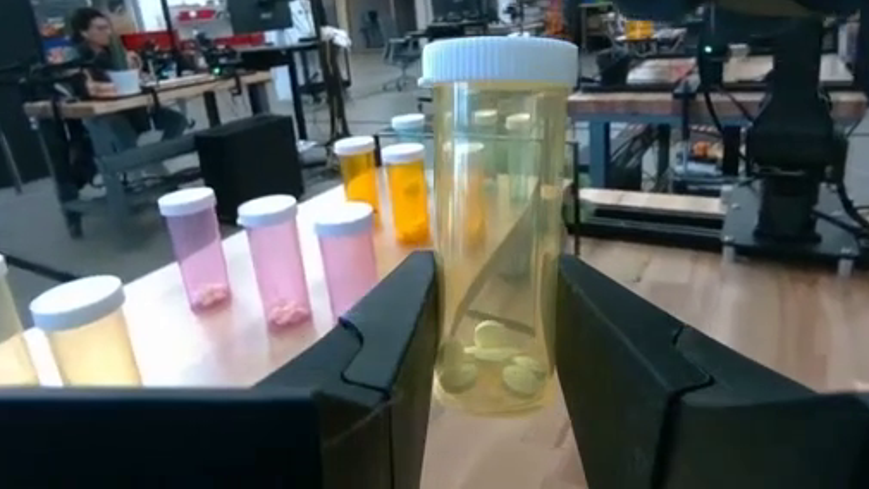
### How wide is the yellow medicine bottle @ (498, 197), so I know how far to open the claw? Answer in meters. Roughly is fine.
0.02 meters

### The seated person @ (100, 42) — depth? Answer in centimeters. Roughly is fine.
331 centimeters

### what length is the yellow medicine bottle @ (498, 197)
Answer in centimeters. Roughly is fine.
6 centimeters

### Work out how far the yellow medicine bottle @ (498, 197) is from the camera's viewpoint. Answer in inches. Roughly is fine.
4 inches

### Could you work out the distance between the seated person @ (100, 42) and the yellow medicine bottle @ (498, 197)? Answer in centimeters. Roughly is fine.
394 centimeters

